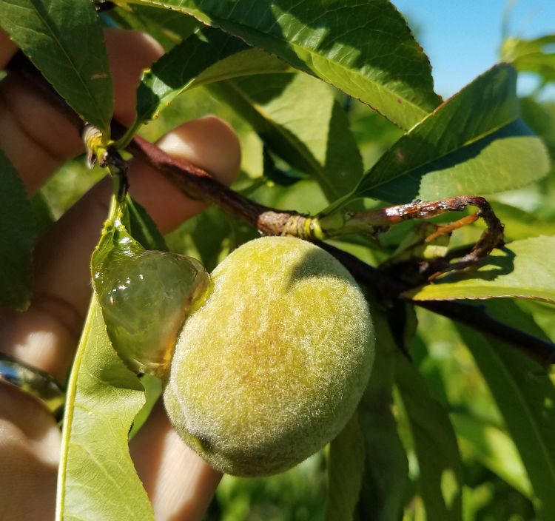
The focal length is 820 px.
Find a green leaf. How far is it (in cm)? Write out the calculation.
Pixel: (432, 445)
Opposite edges: (402, 355), (453, 519)
Apparent span = √((453 - 402)² + (519 - 355)²) = 172 px
Physical span ≈ 3.8 cm
Distance from the camera = focal length · physical span / apparent span = 820 · 3.8 / 172 = 18.1 cm
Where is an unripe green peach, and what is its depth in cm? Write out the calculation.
Pixel: (270, 359)
Opposite edges: (221, 470), (319, 248)
Apparent span = √((319 - 221)² + (470 - 248)²) = 243 px
Physical span ≈ 4.2 cm
Distance from the camera = focal length · physical span / apparent span = 820 · 4.2 / 243 = 14.2 cm
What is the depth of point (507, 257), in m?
0.155
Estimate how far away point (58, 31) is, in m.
0.152
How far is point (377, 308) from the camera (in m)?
0.170
